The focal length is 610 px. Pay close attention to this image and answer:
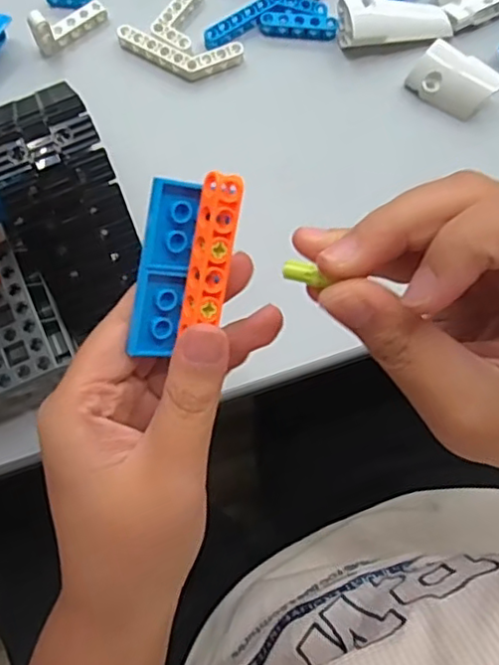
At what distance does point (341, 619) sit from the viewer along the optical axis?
0.32m

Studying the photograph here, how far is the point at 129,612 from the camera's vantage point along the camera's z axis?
8.23 inches

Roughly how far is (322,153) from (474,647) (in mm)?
263

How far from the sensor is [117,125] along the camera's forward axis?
36.5 cm

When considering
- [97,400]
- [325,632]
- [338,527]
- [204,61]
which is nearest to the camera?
[97,400]

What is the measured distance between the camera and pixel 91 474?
202mm

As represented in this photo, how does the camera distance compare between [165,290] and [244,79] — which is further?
[244,79]

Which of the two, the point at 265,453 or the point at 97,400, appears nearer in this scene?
the point at 97,400

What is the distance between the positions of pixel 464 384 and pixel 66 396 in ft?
0.41

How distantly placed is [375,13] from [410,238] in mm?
268

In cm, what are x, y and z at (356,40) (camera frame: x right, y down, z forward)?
(6.5, -18.1, 37.1)

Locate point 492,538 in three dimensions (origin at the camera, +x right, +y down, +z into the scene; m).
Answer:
(0.158, 0.133, 0.431)

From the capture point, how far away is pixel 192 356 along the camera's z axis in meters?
0.20

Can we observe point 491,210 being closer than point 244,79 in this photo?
Yes

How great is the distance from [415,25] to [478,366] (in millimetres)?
281

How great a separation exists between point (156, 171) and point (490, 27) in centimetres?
23.4

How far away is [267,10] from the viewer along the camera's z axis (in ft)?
1.25

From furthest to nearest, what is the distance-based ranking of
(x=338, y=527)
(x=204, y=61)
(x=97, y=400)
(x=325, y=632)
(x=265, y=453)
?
(x=265, y=453), (x=338, y=527), (x=204, y=61), (x=325, y=632), (x=97, y=400)

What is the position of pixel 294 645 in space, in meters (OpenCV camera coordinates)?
(0.021, 0.157, 0.327)

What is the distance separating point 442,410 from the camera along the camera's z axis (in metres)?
0.19

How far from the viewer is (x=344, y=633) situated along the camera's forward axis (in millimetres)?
311

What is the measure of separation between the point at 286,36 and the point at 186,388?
0.938 ft

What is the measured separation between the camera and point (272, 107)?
0.37 m
